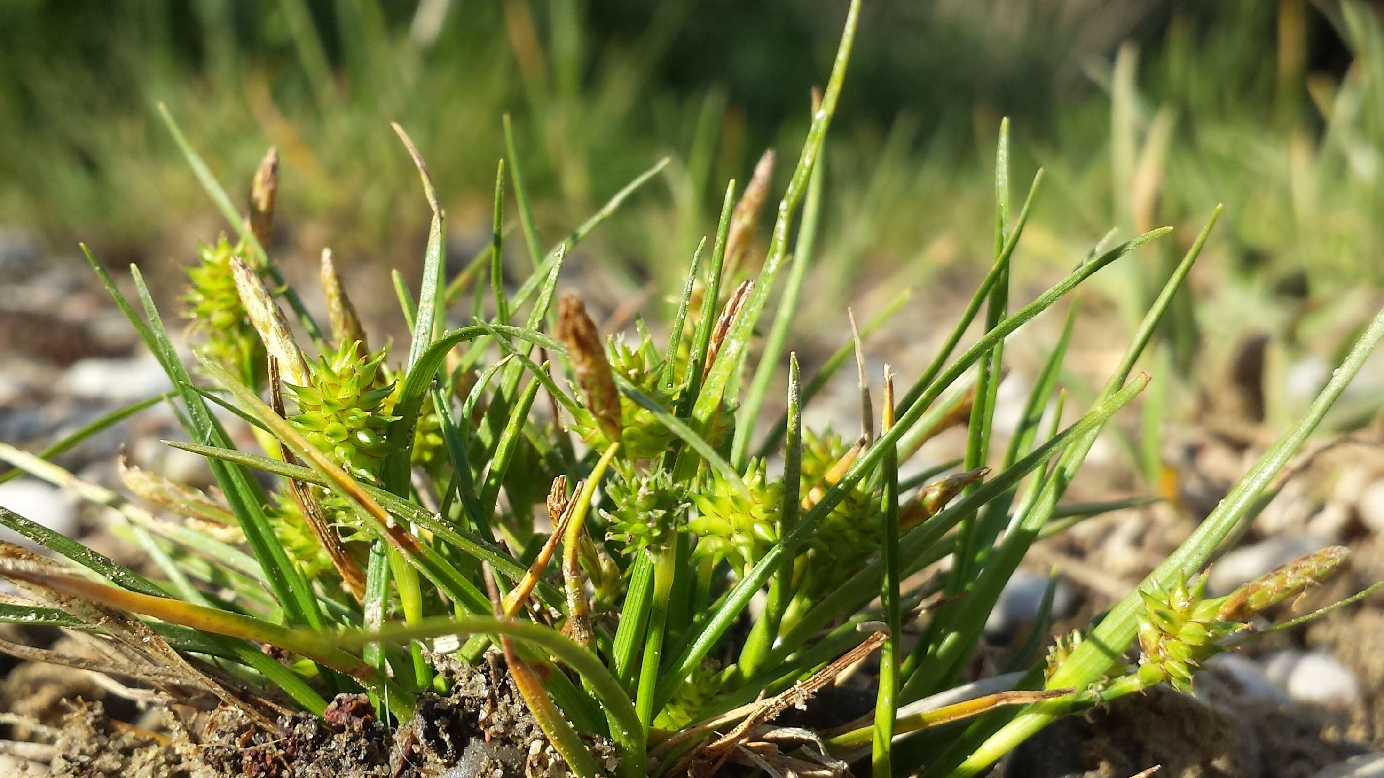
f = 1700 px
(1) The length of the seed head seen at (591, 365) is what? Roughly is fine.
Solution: 0.01 meters, roughly.
